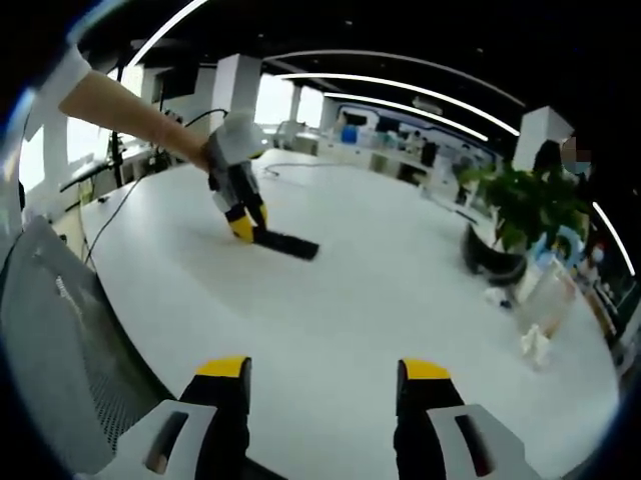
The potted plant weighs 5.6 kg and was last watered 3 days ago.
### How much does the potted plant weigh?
5.6 kg

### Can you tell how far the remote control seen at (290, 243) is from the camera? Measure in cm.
34.8 cm

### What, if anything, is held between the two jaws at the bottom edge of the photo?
Nothing, they are empty

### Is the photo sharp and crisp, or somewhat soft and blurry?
Somewhat soft and blurry

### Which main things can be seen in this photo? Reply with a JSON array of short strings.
["white table", "leafy green potted plant", "long black object", "grippers with yellow tips", "person's arm", "grey mesh chair", "ceiling strip lights", "windows"]

